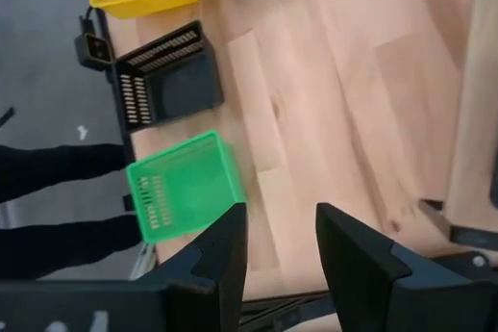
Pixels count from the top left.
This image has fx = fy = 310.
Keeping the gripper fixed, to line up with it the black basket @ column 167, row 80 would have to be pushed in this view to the right.
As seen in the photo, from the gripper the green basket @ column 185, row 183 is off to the left.
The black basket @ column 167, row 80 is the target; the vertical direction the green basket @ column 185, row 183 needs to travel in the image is up.
